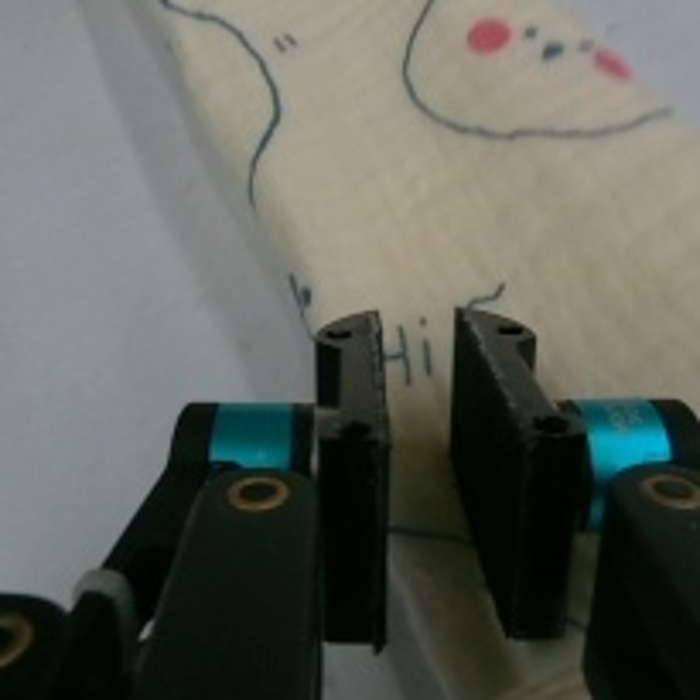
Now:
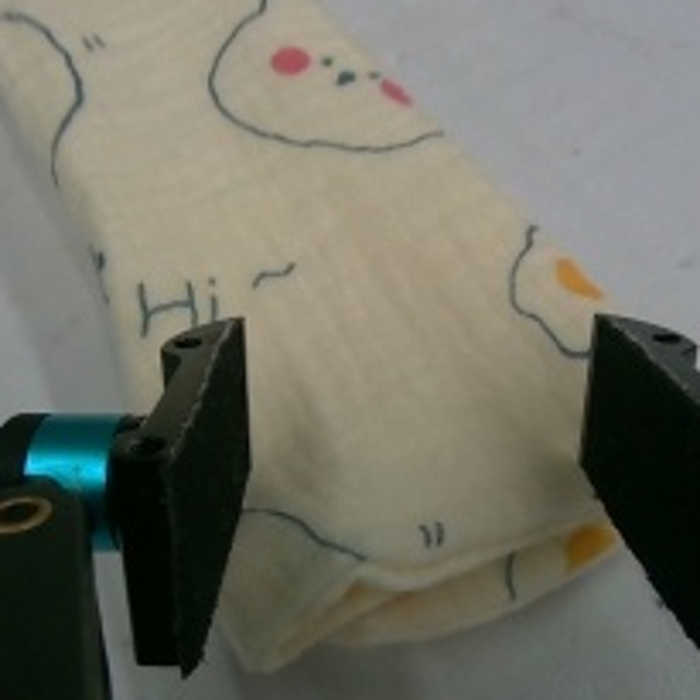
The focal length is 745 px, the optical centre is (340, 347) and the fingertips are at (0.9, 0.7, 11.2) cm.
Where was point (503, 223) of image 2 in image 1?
out of view
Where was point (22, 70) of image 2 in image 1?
[214, 73]
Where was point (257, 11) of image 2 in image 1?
out of view
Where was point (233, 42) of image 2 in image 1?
[425, 21]
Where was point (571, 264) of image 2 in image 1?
out of view
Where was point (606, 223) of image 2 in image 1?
out of view
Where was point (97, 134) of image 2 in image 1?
[295, 152]
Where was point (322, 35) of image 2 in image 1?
[523, 1]
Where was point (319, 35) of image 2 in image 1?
[519, 2]
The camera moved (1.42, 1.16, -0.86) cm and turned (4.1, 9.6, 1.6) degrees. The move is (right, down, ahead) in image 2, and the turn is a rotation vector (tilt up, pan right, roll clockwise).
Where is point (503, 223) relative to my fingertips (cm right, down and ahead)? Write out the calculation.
Same point in image 1: out of view, so can't triangulate
Depth ~ 13.1 cm
Right of the camera = (x - centre x) * depth / focal length = (503 - 340) * 13.1 / 745 = 2.9 cm
Down from the camera = (y - centre y) * depth / focal length = (223 - 347) * 13.1 / 745 = -2.2 cm
Offset = (right, down, depth) - fingertips = (2.9, -2.2, 13.1) - (0.9, 0.7, 11.2) = (2.0, -2.9, 1.9) cm
Is that point where the fingertips would close? no
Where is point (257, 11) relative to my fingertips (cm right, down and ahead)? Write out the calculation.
Same point in image 1: out of view, so can't triangulate
Depth ~ 18.0 cm
Right of the camera = (x - centre x) * depth / focal length = (257 - 340) * 18.0 / 745 = -2.0 cm
Down from the camera = (y - centre y) * depth / focal length = (11 - 347) * 18.0 / 745 = -8.1 cm
Offset = (right, down, depth) - fingertips = (-2.0, -8.1, 18.0) - (0.9, 0.7, 11.2) = (-2.9, -8.8, 6.8) cm
Is that point where the fingertips would close? no
